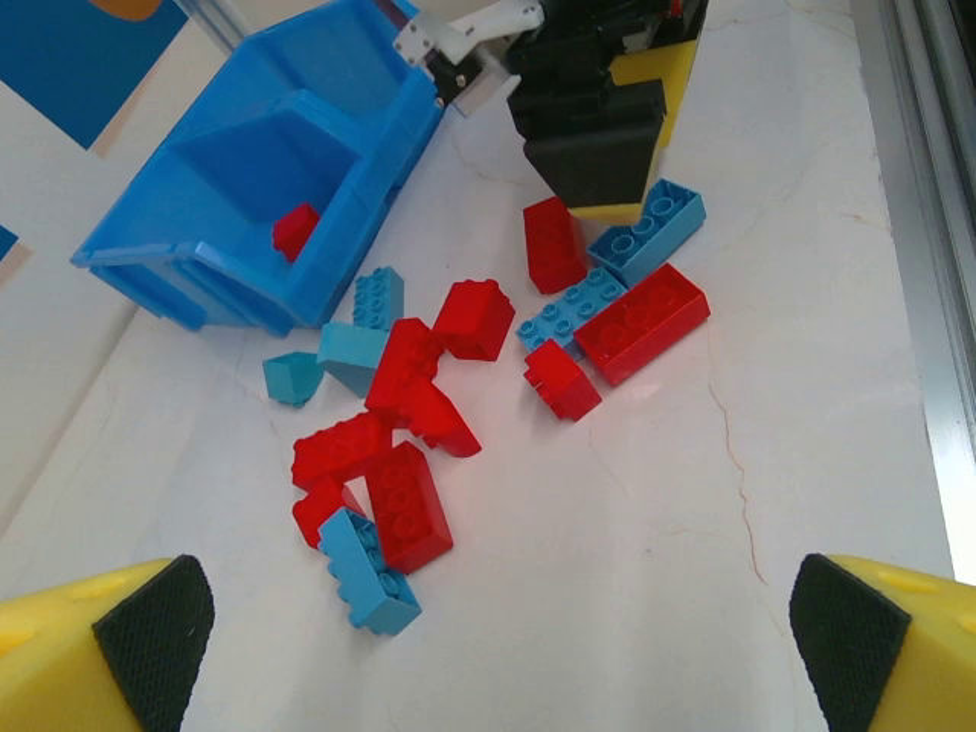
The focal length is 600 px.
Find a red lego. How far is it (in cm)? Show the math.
Pixel: (665, 305)
Endpoints: (592, 361), (694, 285)
Size in the image = sqrt((694 - 592)^2 + (361 - 285)^2) = 127 px
True size: about 6.4 cm
Distance = focal length * true size / size in the image = 600 * 6.4 / 127 = 30.2 cm
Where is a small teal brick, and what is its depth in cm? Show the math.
Pixel: (377, 595)
Endpoints: (334, 514), (394, 634)
Size in the image = sqrt((394 - 334)^2 + (634 - 514)^2) = 134 px
True size: about 6.9 cm
Distance = focal length * true size / size in the image = 600 * 6.9 / 134 = 30.9 cm
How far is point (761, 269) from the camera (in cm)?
31.6
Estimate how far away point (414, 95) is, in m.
0.514
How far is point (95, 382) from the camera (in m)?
0.619
